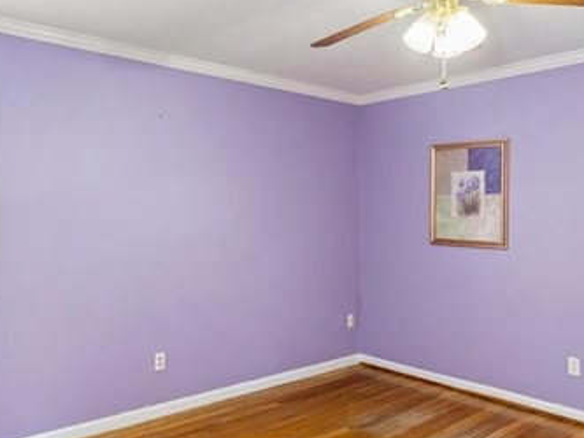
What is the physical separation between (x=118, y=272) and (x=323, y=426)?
168cm

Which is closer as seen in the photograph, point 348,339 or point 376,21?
point 376,21

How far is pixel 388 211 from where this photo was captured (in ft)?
16.2

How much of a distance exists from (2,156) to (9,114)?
0.80 feet

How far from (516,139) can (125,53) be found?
9.17 feet

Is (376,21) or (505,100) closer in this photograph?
(376,21)

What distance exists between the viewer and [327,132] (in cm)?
491

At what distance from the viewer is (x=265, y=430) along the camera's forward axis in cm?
361

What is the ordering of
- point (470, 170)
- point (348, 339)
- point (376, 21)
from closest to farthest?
point (376, 21), point (470, 170), point (348, 339)

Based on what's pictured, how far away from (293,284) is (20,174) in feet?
7.43

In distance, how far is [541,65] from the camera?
12.6ft

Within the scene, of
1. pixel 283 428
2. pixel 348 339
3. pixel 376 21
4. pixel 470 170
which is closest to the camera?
pixel 376 21

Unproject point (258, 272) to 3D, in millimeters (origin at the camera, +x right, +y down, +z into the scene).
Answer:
(-258, 422, 4434)

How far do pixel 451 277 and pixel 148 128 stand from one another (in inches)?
102

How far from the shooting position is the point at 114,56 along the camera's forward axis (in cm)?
365

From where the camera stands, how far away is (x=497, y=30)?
126 inches

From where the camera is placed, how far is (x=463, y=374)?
14.2 ft

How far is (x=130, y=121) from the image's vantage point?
3.73m

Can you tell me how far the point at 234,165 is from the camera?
14.0 feet

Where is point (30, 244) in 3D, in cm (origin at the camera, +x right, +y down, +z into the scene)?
(-153, 15, 333)

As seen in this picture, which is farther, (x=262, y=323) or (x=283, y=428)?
(x=262, y=323)

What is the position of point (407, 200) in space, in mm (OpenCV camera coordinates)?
(1003, -160, 4784)

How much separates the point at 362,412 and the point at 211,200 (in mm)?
1860
